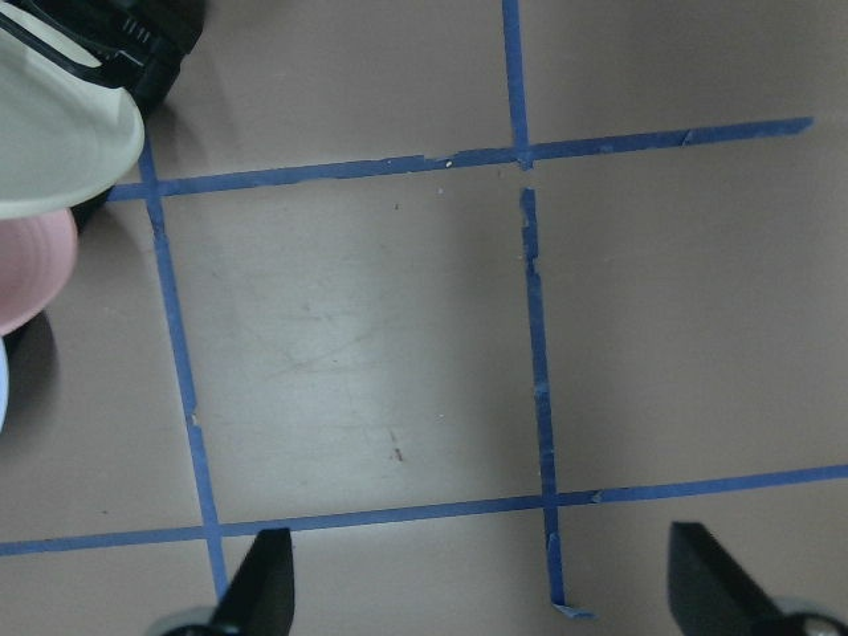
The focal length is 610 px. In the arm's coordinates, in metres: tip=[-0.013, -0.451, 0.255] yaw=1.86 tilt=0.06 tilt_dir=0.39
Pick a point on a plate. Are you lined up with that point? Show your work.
Plate: at (72, 133)
Spot straight below the gripper: (443, 342)
Error right in the image ≈ -0.208 m
Error up in the image ≈ 0.132 m
Image right, in the arm's axes = (cos(yaw), sin(yaw)) = (cos(1.86), sin(1.86)) = (-0.285, 0.958)
Image up, in the arm's axes = (-sin(yaw), cos(yaw)) = (-0.958, -0.285)
Move = error right · image right + error up · image up = -0.208 · (-0.285, 0.958) + 0.132 · (-0.958, -0.285) = (-0.067, -0.237) m
Target = tip + move = (-0.013, -0.451) + (-0.067, -0.237) = (-0.080, -0.688) m
Distance to move = √((-0.067)² + (-0.237)²) = 0.246 m
Lined up (within 0.02 m)? 0.246 ≥ 0.02, so no
